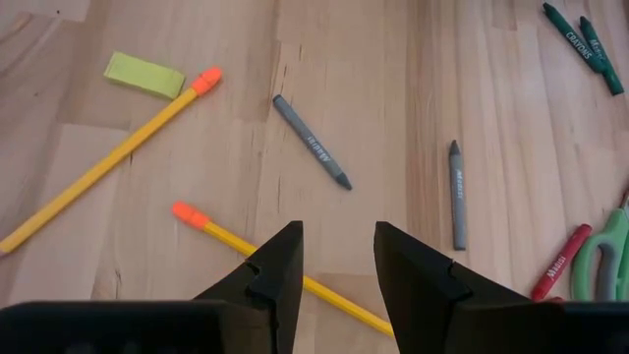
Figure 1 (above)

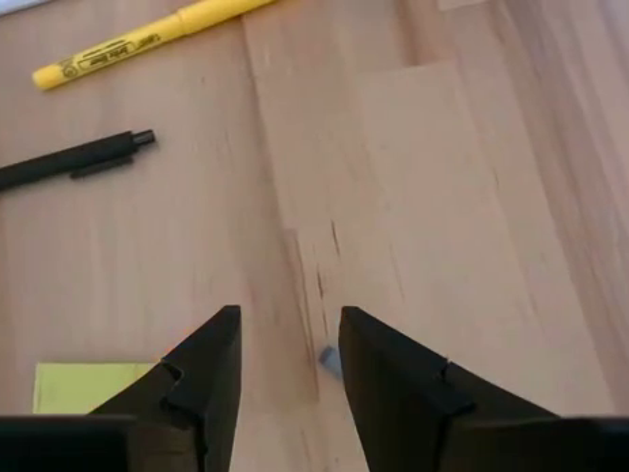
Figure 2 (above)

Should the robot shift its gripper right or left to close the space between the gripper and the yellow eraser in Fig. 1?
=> Left.
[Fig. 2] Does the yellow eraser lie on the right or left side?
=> Left.
